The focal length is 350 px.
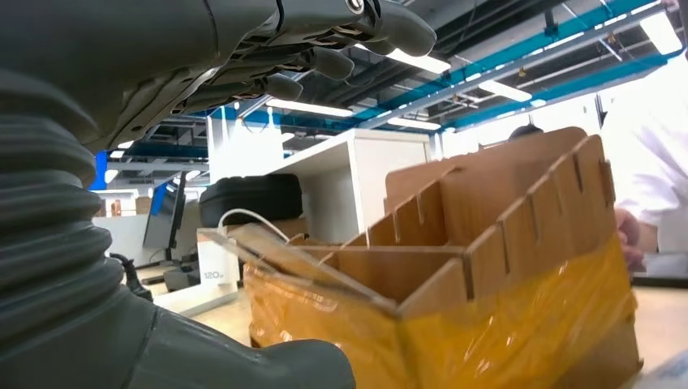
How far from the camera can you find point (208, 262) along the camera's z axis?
18.84 inches

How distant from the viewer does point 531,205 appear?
149 mm
